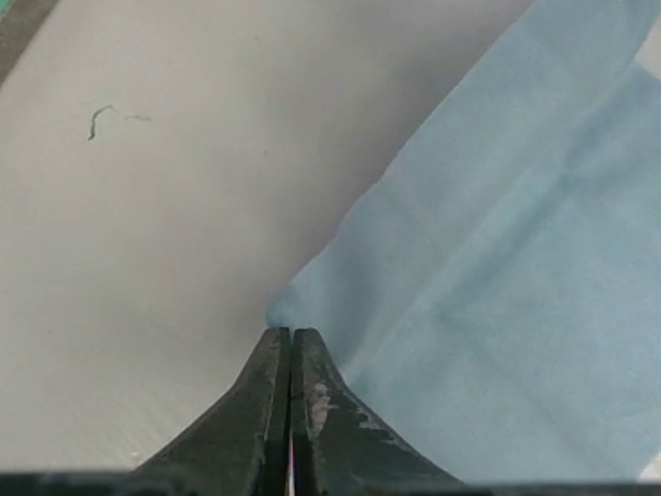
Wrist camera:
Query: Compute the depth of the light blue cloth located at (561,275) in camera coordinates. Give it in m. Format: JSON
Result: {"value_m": 0.188}
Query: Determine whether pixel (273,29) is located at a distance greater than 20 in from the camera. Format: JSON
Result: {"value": false}
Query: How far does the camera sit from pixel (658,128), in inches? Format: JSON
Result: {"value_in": 7.7}
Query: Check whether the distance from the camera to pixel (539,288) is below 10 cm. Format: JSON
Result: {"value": false}
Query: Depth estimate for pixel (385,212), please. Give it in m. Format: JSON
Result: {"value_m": 0.154}
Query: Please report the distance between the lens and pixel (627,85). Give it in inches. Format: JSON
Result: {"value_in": 7.7}
